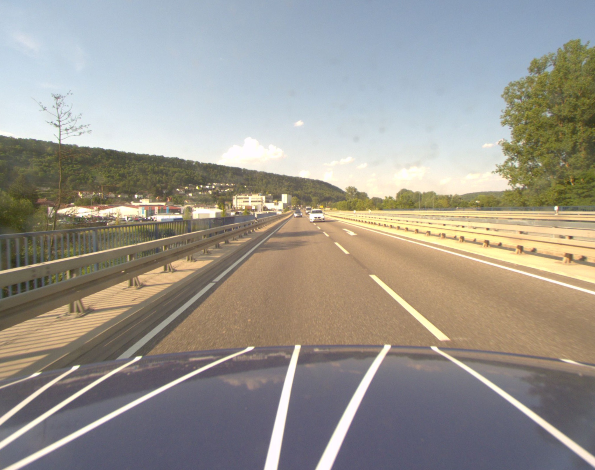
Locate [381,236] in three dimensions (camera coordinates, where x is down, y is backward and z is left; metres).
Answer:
(0.04, -14.07, -4.42)

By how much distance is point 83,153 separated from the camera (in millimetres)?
16172

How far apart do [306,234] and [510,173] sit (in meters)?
63.0

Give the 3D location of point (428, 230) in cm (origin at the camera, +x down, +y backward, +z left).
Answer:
(-22, -1204, -596)

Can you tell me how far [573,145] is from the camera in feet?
182

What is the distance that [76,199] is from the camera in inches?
606

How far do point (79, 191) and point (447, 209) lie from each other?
111ft

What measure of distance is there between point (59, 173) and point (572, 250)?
23.6 metres

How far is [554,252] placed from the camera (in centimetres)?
613

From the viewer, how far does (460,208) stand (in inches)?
1182

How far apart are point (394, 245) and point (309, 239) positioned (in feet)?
14.6

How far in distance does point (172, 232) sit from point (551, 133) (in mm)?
66226

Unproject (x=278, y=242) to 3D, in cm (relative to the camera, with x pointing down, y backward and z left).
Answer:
(37, -1376, 100)

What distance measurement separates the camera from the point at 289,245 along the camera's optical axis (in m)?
12.7

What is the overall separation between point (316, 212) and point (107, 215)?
21.8m

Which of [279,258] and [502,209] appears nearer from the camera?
[279,258]

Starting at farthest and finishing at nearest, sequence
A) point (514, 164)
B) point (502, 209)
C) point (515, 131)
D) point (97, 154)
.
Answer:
1. point (514, 164)
2. point (515, 131)
3. point (502, 209)
4. point (97, 154)

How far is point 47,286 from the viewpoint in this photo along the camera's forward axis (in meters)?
3.47

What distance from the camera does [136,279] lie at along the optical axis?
4877 mm

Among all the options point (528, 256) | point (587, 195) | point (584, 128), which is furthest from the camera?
point (584, 128)

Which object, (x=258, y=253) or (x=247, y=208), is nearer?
(x=258, y=253)

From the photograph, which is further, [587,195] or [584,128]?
[584,128]

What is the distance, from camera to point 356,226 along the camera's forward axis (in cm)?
2098
